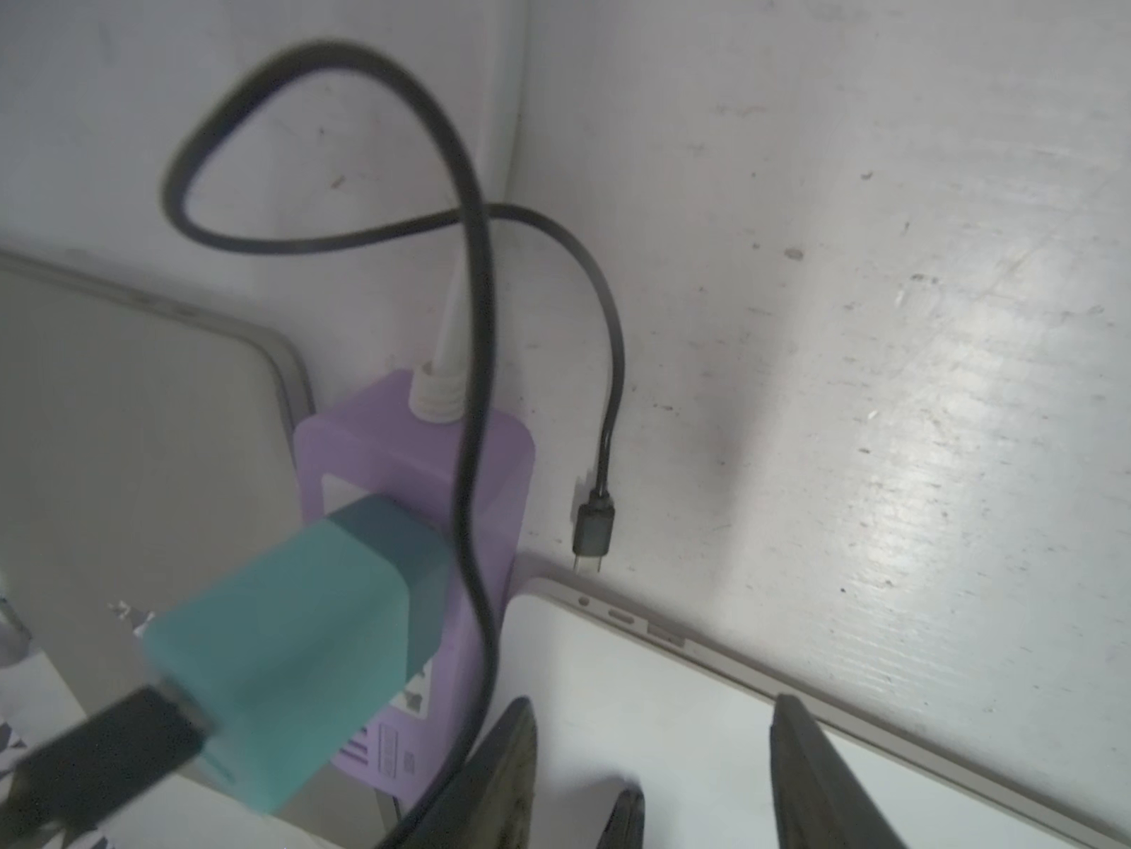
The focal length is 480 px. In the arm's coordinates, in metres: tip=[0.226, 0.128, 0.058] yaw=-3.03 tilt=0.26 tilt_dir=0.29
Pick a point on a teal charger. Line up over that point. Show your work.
Teal charger: at (296, 647)
Where the gripper would land: (656, 545)
Error right in the image ~ -0.055 m
Error up in the image ~ 0.018 m (measured parallel to the ground, though from here the point appears below the landing spot)
Image right, in the arm's axes = (cos(yaw), sin(yaw)) = (cos(-3.03), sin(-3.03)) = (-0.994, -0.111)
Image up, in the arm's axes = (-sin(yaw), cos(yaw)) = (0.111, -0.994)
Move = error right * image right + error up * image up = -0.055 * (-0.994, -0.111) + 0.018 * (0.111, -0.994) = (0.057, -0.012) m
Target = tip + move = (0.226, 0.128) + (0.057, -0.012) = (0.283, 0.116) m
Distance to move = sqrt(0.057**2 + (-0.012)**2) = 0.058 m
Lined up before the move (within 0.02 m)? 0.058 >= 0.02, so no
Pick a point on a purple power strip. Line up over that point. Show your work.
Purple power strip: at (367, 449)
Where the gripper would land: (656, 545)
Error right in the image ~ -0.062 m
Error up in the image ~ 0.036 m
Image right, in the arm's axes = (cos(yaw), sin(yaw)) = (cos(-3.03), sin(-3.03)) = (-0.994, -0.111)
Image up, in the arm's axes = (-sin(yaw), cos(yaw)) = (0.111, -0.994)
Move = error right * image right + error up * image up = -0.062 * (-0.994, -0.111) + 0.036 * (0.111, -0.994) = (0.066, -0.029) m
Target = tip + move = (0.226, 0.128) + (0.066, -0.029) = (0.292, 0.099) m
Distance to move = sqrt(0.066**2 + (-0.029)**2) = 0.072 m
Lined up before the move (within 0.02 m)? 0.072 >= 0.02, so no
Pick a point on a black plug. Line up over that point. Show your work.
Black plug: at (593, 532)
Where the gripper would land: (656, 545)
Error right in the image ~ -0.016 m
Error up in the image ~ 0.006 m
Image right, in the arm's axes = (cos(yaw), sin(yaw)) = (cos(-3.03), sin(-3.03)) = (-0.994, -0.111)
Image up, in the arm's axes = (-sin(yaw), cos(yaw)) = (0.111, -0.994)
Move = error right * image right + error up * image up = -0.016 * (-0.994, -0.111) + 0.006 * (0.111, -0.994) = (0.017, -0.004) m
Target = tip + move = (0.226, 0.128) + (0.017, -0.004) = (0.243, 0.124) m
Distance to move = sqrt(0.017**2 + (-0.004)**2) = 0.017 m
Lined up before the move (within 0.02 m)? 0.017 < 0.02, so yes
